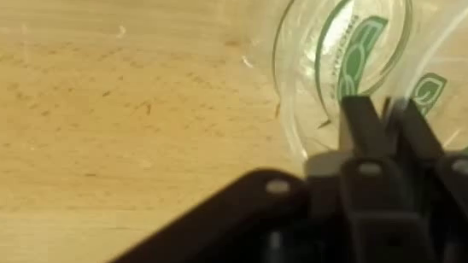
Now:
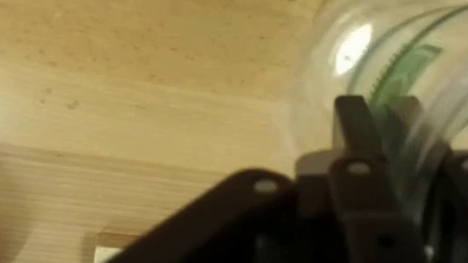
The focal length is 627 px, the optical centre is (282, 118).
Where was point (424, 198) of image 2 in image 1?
on the gripper
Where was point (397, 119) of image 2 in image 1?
on the gripper
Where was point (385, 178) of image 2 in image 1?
on the gripper
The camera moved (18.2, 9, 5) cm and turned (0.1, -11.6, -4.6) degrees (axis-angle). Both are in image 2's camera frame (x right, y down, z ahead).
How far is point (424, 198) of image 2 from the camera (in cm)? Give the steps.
In image 1: it moves with the camera, so can't triangulate
Estimated depth ~ 14.0 cm
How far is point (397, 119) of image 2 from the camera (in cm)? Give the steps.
In image 1: it moves with the camera, so can't triangulate
Estimated depth ~ 15.3 cm
